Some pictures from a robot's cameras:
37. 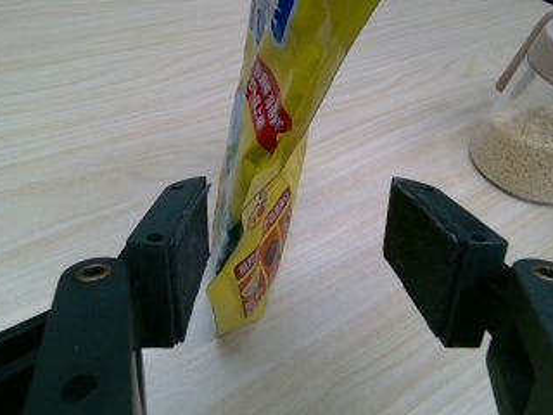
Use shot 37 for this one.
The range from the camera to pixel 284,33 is 6.4 centimetres.
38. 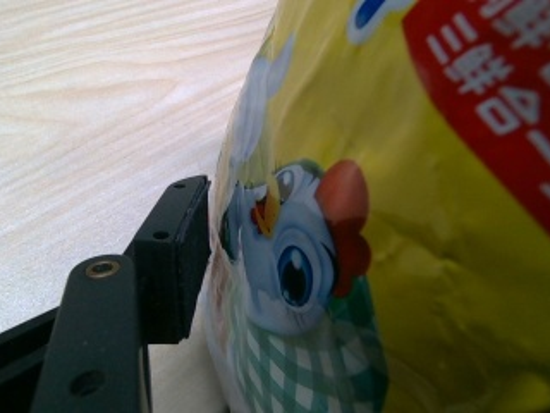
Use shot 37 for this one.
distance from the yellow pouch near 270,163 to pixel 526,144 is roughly 23.0 centimetres
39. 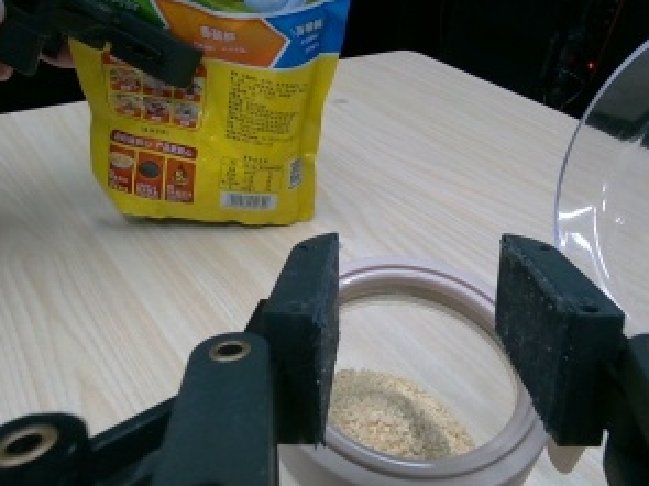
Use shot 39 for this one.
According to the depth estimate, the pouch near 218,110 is 27.3 centimetres from the camera.
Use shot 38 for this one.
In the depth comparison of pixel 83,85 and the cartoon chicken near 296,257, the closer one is the cartoon chicken near 296,257.
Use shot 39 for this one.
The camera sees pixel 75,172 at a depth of 36.4 centimetres.
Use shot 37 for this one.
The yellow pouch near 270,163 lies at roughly 7.7 centimetres from the camera.
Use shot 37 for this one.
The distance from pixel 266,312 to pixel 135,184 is 11.4 centimetres.
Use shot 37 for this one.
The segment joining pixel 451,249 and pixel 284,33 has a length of 5.4 centimetres.
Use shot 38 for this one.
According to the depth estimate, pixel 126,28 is 20.1 centimetres from the camera.
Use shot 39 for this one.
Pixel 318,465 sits 10.3 centimetres from the camera.
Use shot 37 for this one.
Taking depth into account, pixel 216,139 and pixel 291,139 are 20.1 centimetres apart.
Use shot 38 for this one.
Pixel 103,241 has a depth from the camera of 13.4 centimetres.
